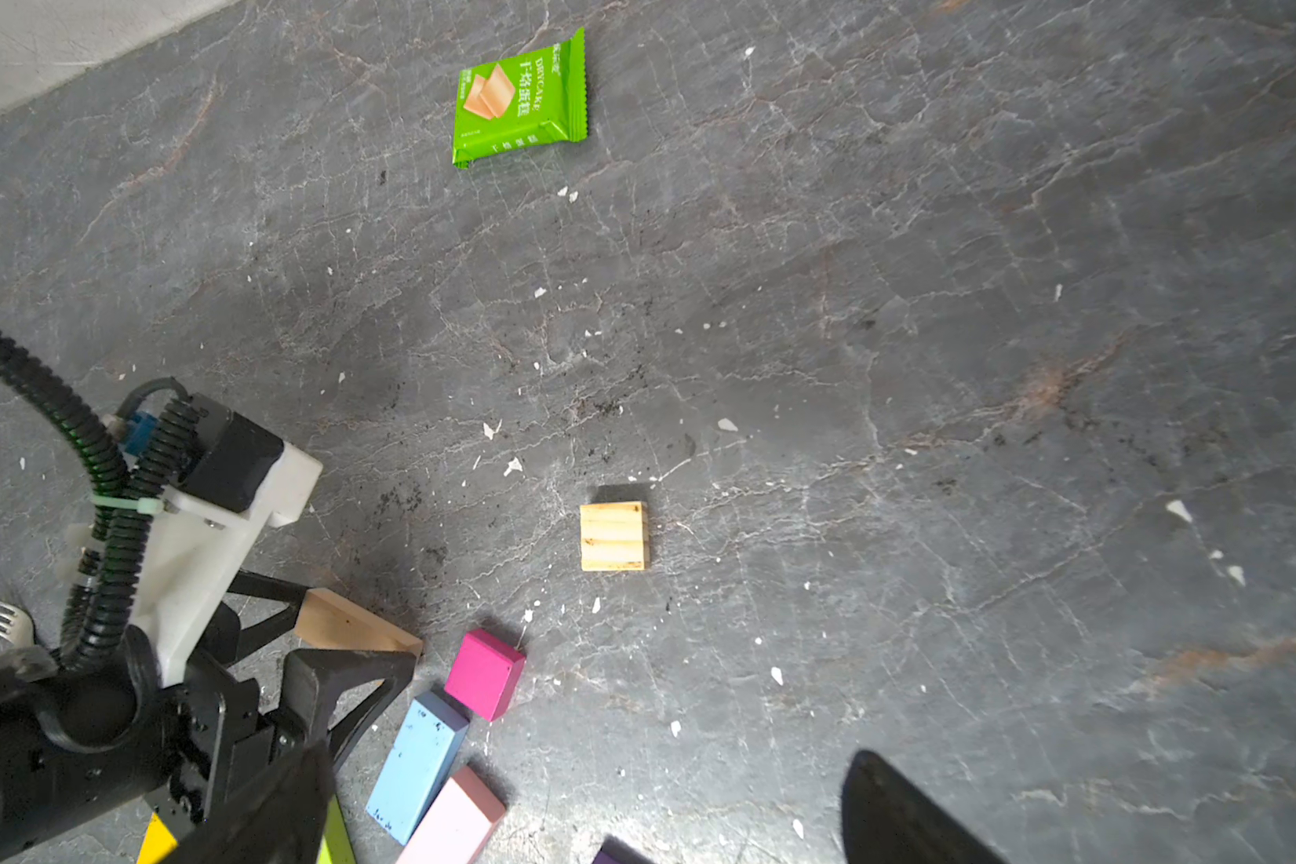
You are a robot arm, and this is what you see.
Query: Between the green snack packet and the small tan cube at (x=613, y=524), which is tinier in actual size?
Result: the small tan cube
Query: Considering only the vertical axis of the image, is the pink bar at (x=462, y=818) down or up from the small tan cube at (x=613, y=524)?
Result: down
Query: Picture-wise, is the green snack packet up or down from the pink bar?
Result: up
